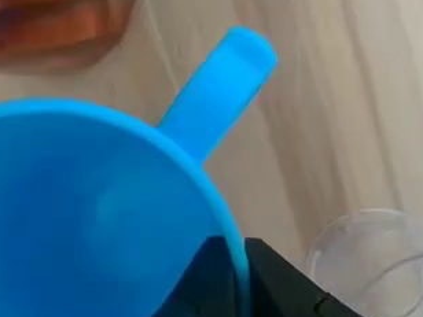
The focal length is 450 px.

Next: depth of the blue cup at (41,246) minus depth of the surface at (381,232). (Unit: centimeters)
-8.5 centimeters

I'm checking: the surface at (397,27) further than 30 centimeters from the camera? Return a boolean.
false

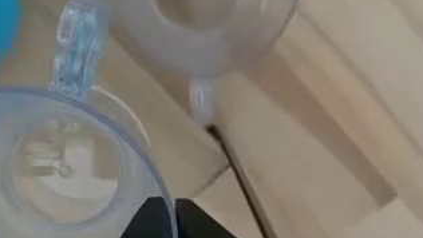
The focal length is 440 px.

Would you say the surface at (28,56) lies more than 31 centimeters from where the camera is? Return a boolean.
false

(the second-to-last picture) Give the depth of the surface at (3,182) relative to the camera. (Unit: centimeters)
11.5 centimeters

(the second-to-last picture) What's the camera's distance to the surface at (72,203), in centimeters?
13.6 centimeters

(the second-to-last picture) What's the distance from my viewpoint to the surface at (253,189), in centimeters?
22.2 centimeters

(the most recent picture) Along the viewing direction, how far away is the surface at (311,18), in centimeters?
26.0 centimeters

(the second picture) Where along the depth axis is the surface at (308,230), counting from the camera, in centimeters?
29.3 centimeters

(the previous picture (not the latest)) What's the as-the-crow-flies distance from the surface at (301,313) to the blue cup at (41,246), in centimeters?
9.3 centimeters

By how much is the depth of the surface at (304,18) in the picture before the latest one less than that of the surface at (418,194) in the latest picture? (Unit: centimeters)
8.1 centimeters

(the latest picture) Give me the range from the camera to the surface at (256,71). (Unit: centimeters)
26.3 centimeters

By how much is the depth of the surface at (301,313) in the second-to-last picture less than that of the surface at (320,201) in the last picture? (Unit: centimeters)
22.1 centimeters

